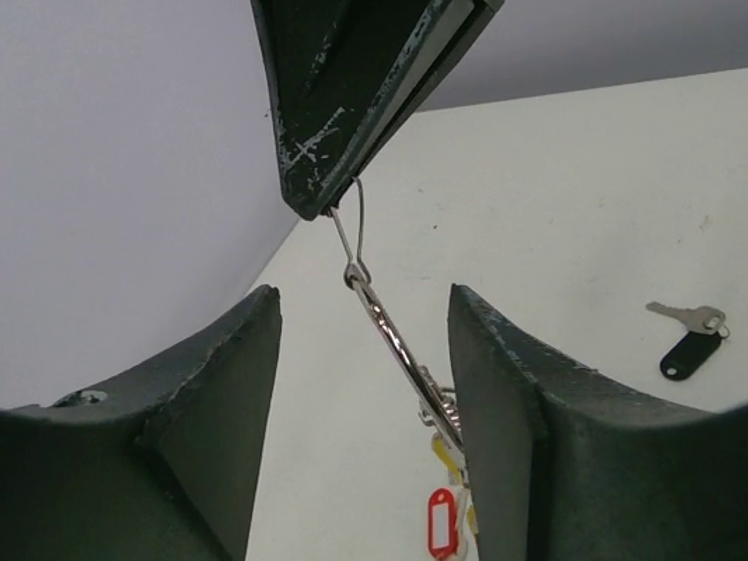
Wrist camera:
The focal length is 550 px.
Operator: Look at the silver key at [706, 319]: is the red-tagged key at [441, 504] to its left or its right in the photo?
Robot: left
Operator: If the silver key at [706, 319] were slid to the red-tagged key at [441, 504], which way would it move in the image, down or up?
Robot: down
